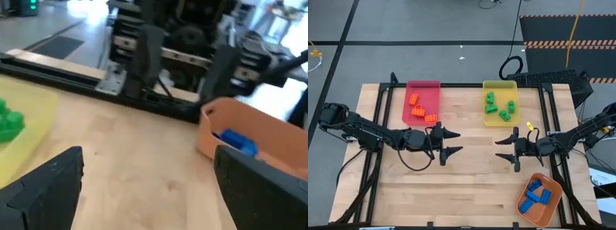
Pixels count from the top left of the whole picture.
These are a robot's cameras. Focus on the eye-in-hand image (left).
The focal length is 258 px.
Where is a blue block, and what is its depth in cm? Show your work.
Location: (237, 139)
Endpoints: (223, 133), (243, 144)
Apparent span = sqrt((243 - 223)^2 + (144 - 133)^2) = 23 px
Real span: about 4.2 cm
Depth = focal length * real span / apparent span = 258 * 4.2 / 23 = 47.1 cm
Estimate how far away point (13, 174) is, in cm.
35.3
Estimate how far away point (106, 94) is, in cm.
58.1
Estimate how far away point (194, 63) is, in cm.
29.9
